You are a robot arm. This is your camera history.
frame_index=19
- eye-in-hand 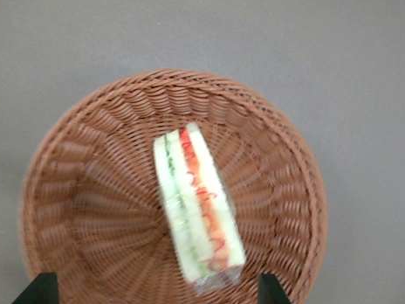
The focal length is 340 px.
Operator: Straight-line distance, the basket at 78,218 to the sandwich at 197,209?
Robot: ~0.155 meters
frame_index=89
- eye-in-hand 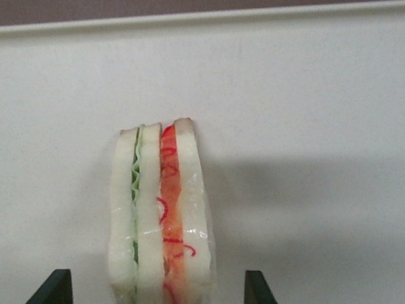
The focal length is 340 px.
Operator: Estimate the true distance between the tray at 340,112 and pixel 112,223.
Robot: ~0.158 meters
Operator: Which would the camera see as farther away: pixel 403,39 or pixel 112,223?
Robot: Pixel 403,39
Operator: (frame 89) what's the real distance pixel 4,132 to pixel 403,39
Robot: ~0.259 meters
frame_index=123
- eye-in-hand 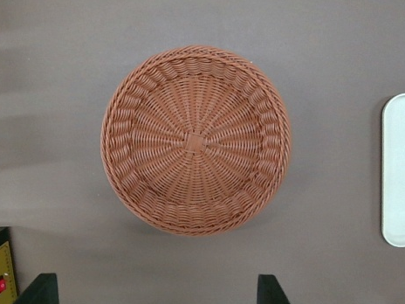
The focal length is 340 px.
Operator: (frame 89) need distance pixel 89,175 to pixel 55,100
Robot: ~0.052 meters
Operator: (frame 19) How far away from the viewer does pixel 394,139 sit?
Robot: ~0.387 meters
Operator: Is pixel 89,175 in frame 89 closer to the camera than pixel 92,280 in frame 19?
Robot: Yes
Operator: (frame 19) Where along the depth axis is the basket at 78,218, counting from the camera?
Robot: ~0.352 meters
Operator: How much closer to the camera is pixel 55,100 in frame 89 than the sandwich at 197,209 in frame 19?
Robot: 0.057 meters
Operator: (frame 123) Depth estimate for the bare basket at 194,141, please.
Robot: ~0.565 meters
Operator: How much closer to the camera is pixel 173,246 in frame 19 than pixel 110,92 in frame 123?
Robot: 0.213 meters
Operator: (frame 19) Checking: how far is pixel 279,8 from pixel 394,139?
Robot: ~0.193 meters
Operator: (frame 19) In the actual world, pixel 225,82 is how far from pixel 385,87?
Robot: ~0.194 meters
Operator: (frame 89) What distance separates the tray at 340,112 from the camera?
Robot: ~0.223 meters
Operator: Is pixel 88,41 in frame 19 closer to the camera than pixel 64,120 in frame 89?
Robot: No
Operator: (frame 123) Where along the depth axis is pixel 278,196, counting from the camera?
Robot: ~0.595 meters
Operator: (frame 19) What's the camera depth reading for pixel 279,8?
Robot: ~0.374 meters
